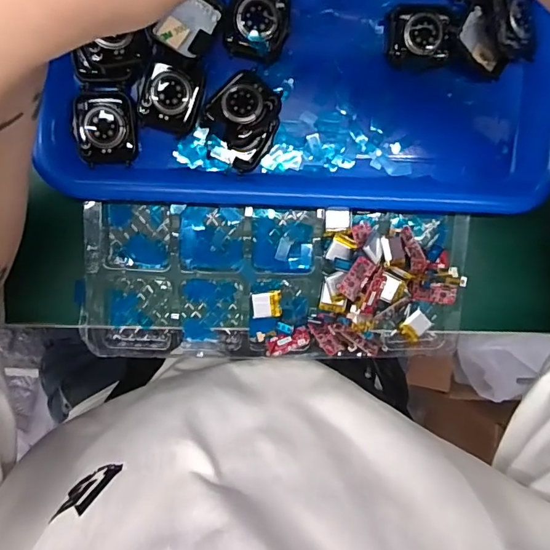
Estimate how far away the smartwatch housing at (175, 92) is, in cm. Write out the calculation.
Endpoints: (183, 56), (158, 130)
Physical span ≈ 4.7 cm
Apparent span = sqrt((183 - 158)^2 + (130 - 56)^2) = 78 px
Focal length ≈ 470 px
Distance = focal length * physical span / apparent span = 470 * 4.7 / 78 = 28.3 cm
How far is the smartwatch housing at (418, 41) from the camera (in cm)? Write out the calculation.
Endpoints: (385, 37), (457, 37)
Physical span ≈ 4.6 cm
Apparent span = 457 - 385 = 72 px
Distance = focal length * physical span / apparent span = 470 * 4.6 / 72 = 30.0 cm
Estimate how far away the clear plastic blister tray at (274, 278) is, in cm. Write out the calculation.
Endpoints: (84, 278), (464, 290)
Physical span ≈ 26.5 cm
Apparent span = sqrt((464 - 84)^2 + (290 - 278)^2) = 380 px
Distance = focal length * physical span / apparent span = 470 * 26.5 / 380 = 32.8 cm
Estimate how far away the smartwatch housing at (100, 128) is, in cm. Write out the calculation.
Endpoints: (103, 91), (103, 164)
Physical span ≈ 4.5 cm
Apparent span = 164 - 91 = 73 px
Distance = focal length * physical span / apparent span = 470 * 4.5 / 73 = 29.0 cm
